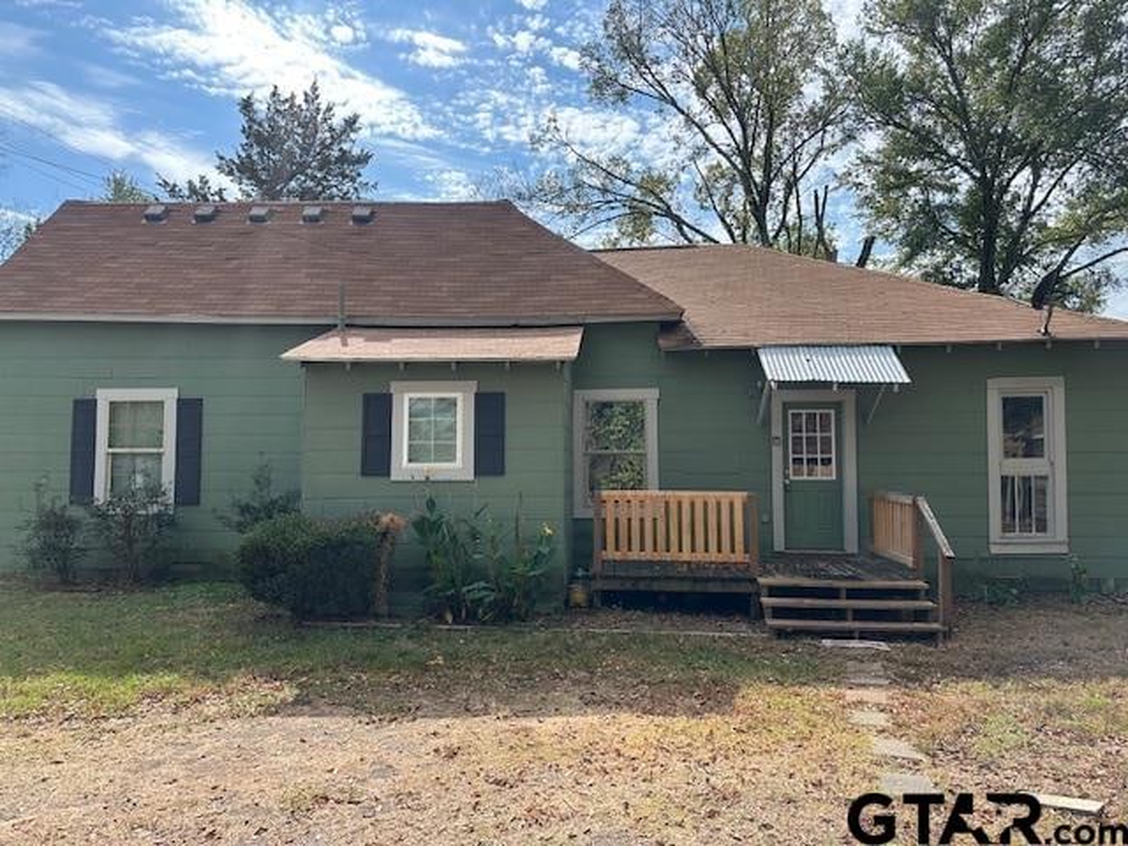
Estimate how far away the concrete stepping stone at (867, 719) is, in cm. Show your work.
Opposite edges: (850, 714), (889, 721)
True span ≈ 25.6 cm
Apparent span = √((889 − 850)² + (721 − 714)²) = 40 px
Focal length ≈ 750 px
Distance from the camera = focal length × true span / apparent span = 750 × 25.6 / 40 = 480.0 cm
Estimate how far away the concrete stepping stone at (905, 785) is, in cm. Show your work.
Opposite edges: (880, 786), (938, 791)
True span ≈ 29.6 cm
Apparent span = √((938 − 880)² + (791 − 786)²) = 58 px
Distance from the camera = focal length × true span / apparent span = 750 × 29.6 / 58 = 382.8 cm
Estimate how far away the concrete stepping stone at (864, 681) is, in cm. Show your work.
Opposite edges: (846, 681), (889, 682)
True span ≈ 32.6 cm
Apparent span = √((889 − 846)² + (682 − 681)²) = 43 px
Distance from the camera = focal length × true span / apparent span = 750 × 32.6 / 43 = 568.6 cm
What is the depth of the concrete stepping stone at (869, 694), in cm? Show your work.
Opposite edges: (844, 694), (888, 696)
True span ≈ 31.5 cm
Apparent span = √((888 − 844)² + (696 − 694)²) = 44 px
Distance from the camera = focal length × true span / apparent span = 750 × 31.5 / 44 = 536.9 cm
